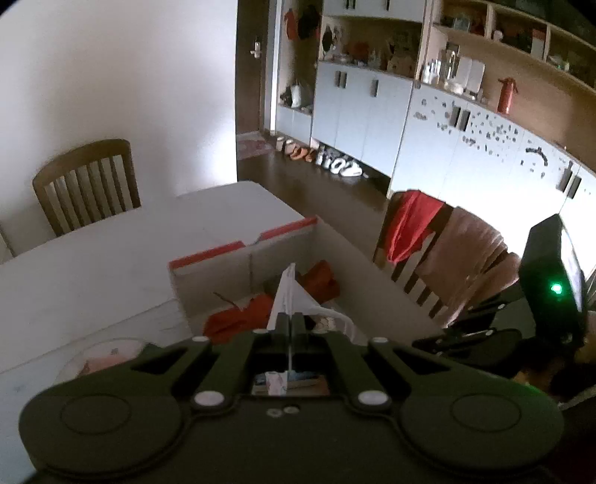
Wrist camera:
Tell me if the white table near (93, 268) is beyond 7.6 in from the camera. Yep.
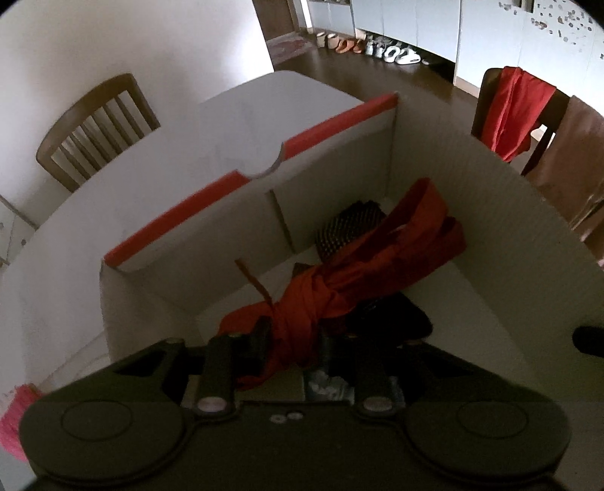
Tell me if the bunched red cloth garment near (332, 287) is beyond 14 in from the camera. Nope.
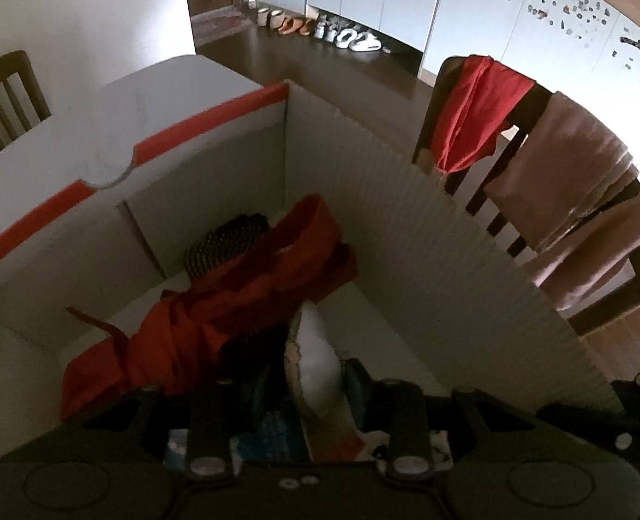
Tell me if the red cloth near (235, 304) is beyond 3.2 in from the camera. Yep.
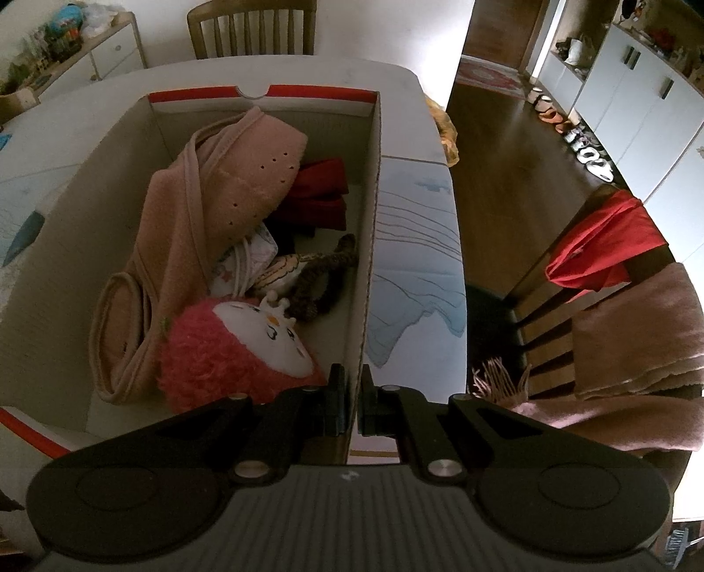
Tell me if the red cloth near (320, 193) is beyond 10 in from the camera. Nope.
